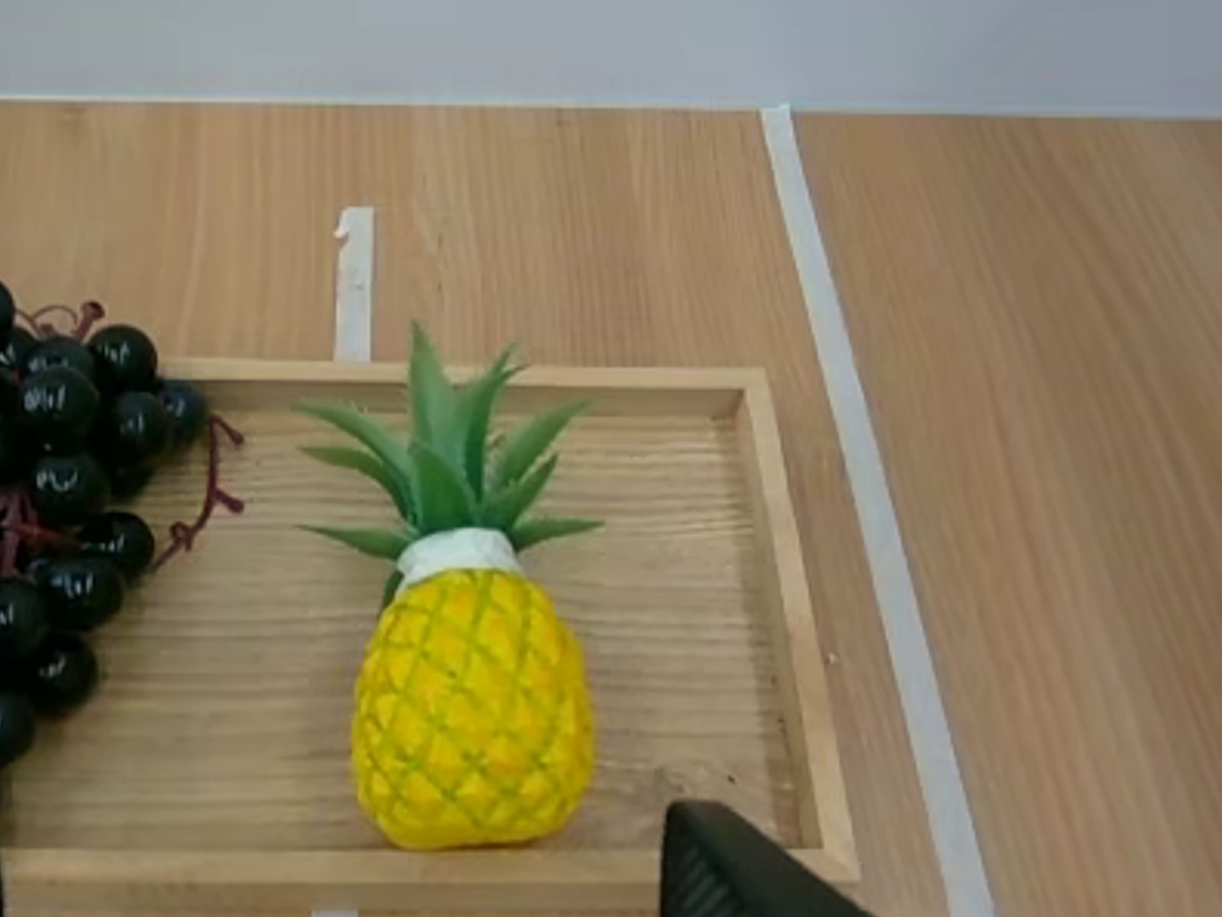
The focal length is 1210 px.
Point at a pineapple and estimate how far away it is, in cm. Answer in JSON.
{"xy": [473, 717], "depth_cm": 26.6}
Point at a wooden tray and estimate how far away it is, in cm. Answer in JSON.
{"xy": [199, 785], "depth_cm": 31.3}
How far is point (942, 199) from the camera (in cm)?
45.3
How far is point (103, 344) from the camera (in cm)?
34.2
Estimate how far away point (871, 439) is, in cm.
39.2
